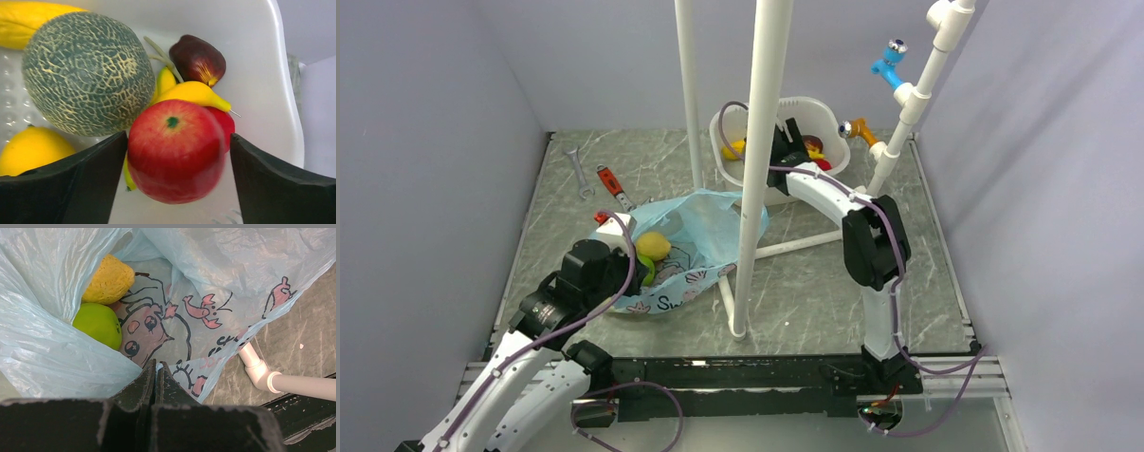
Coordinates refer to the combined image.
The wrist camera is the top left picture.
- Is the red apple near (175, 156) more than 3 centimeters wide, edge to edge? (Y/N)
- Y.
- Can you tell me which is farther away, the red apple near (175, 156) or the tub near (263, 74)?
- The tub.
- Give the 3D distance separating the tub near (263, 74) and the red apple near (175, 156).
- 19.1 centimeters.
